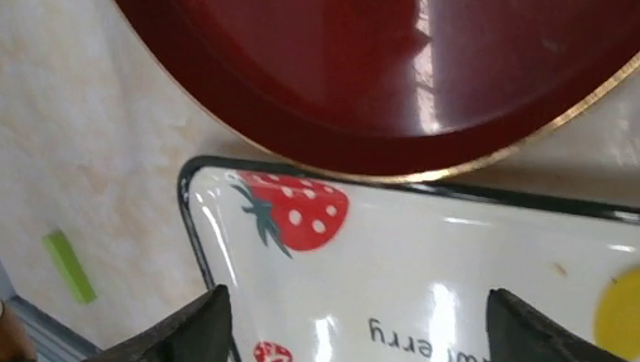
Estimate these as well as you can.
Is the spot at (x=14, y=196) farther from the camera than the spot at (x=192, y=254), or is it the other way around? spot at (x=14, y=196)
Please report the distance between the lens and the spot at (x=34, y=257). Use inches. 25.0
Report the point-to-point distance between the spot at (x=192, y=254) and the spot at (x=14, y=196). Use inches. 11.4
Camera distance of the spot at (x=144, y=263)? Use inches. 18.1
